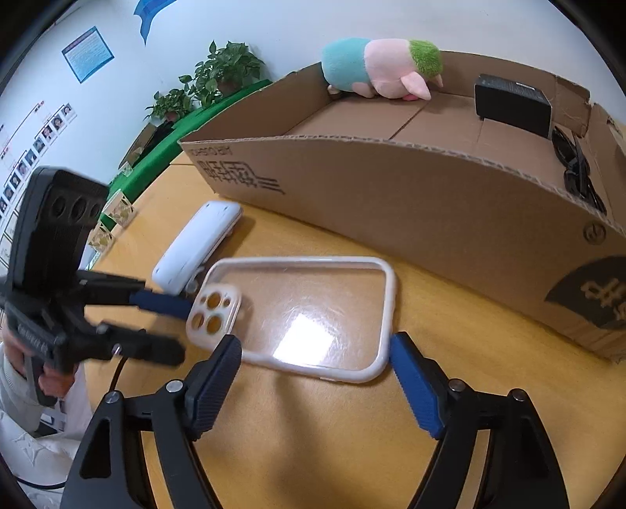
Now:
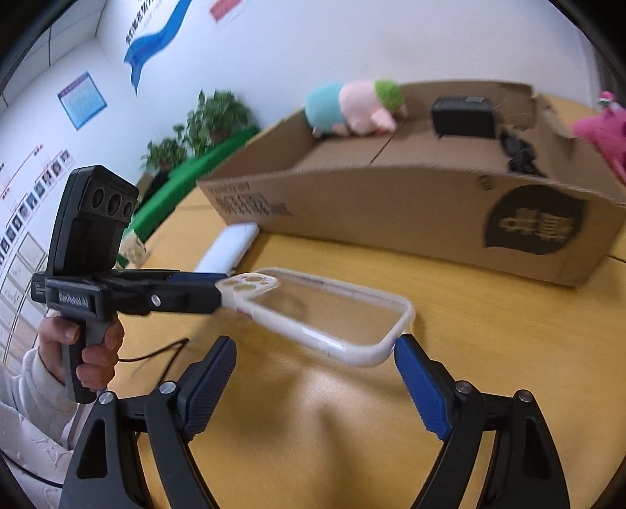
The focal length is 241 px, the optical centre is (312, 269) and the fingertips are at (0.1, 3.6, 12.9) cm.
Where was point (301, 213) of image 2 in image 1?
[296, 192]
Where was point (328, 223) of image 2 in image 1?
[331, 210]
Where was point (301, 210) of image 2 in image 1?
[296, 188]
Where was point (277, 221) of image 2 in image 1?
[268, 198]
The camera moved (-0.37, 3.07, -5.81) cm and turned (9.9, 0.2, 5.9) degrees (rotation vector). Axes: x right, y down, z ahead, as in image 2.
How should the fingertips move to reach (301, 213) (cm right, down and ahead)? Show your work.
Same point in image 1: (296, 192)
Lens distortion: small
Without the rotation = (296, 192) rotated by (-9.9, -0.2, -5.9) degrees = (290, 238)
Parallax in y = 238 − 213 = 25 px
Pixels from centre = 238 − 269 = -31 px
Depth = (focal length × move down − pixels from centre × move ahead) ÷ parallax = (241 × 3.07 − (-31) × (-5.81)) ÷ 25 = (739.87 − 180.11) ÷ 25 = 559.76 ÷ 25 = 22.4 cm
Right of the camera = (x − centre x) × depth ÷ focal length = (301 − 312) × 22.4 ÷ 241 = -1.0 cm
Down from the camera = (y − centre y) × depth ÷ focal length = (213 − 269) × 22.4 ÷ 241 = -5.2 cm
Offset = (right, down, depth) − fingertips = (-1.0, -5.2, 22.4) − (0.1, 3.6, 12.9) = (-1.1, -8.8, 9.5) cm
Between the fingers? no
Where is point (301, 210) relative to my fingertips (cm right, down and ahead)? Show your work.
Same point in image 1: (296, 188)
Lens distortion: small
Without the rotation = (296, 188) rotated by (-9.9, -0.2, -5.9) degrees = (290, 234)
Parallax in y = 234 − 210 = 24 px
Pixels from centre = 234 − 269 = -35 px
Depth = (focal length × move down − pixels from centre × move ahead) ÷ parallax = (241 × 3.07 − (-35) × (-5.81)) ÷ 24 = (739.87 − 203.35) ÷ 24 = 536.52 ÷ 24 = 22.4 cm
Right of the camera = (x − centre x) × depth ÷ focal length = (301 − 312) × 22.4 ÷ 241 = -1.0 cm
Down from the camera = (y − centre y) × depth ÷ focal length = (210 − 269) × 22.4 ÷ 241 = -5.5 cm
Offset = (right, down, depth) − fingertips = (-1.0, -5.5, 22.4) − (0.1, 3.6, 12.9) = (-1.1, -9.1, 9.5) cm
Between the fingers? no
